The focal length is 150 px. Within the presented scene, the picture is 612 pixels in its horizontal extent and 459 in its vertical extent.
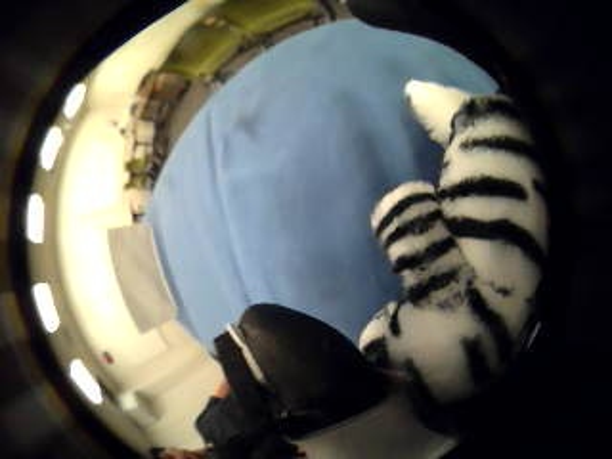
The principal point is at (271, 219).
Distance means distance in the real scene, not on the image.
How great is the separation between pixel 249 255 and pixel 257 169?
0.080 meters

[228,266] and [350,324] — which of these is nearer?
[350,324]

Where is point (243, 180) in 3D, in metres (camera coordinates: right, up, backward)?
(-0.026, 0.036, -0.132)

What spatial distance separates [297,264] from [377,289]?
0.198 ft

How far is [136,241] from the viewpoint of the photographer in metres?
0.349

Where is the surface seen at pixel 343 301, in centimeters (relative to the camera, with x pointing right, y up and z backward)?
(5.2, -5.9, -9.2)

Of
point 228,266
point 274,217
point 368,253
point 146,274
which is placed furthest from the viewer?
point 146,274

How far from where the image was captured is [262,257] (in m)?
0.129

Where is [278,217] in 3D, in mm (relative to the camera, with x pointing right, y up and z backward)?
(5, 2, -115)

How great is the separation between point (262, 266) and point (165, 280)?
17.29 inches

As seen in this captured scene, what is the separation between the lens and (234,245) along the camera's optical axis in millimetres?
151

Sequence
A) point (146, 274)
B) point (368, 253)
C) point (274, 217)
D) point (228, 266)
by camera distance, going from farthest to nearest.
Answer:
1. point (146, 274)
2. point (228, 266)
3. point (274, 217)
4. point (368, 253)

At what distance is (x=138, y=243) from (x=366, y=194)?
549mm

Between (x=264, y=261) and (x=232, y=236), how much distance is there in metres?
0.046

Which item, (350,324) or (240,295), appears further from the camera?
(240,295)

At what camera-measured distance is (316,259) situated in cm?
10.1

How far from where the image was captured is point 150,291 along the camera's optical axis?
0.340 meters

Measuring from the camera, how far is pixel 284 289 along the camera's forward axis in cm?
12.0

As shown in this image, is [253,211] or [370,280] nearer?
[370,280]

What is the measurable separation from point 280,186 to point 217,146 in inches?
3.79

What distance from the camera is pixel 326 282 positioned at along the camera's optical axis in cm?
9.9

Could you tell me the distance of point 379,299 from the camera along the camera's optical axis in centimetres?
7.7

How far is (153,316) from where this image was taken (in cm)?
31.8
